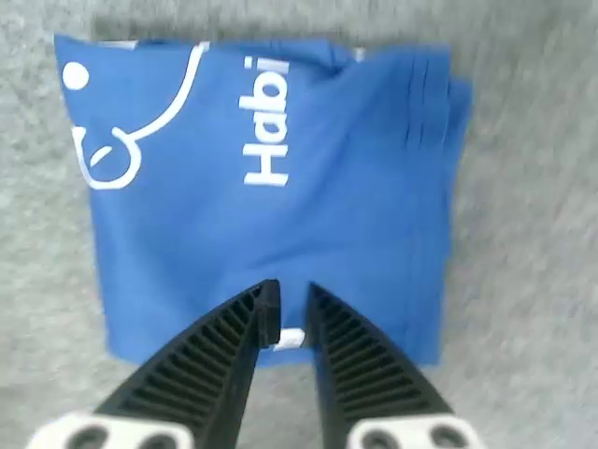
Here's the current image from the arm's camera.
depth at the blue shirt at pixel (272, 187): 19.5 cm
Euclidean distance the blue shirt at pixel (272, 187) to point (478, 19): 12.2 cm
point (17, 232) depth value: 21.9 cm
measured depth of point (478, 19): 19.3 cm
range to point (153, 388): 8.6 cm
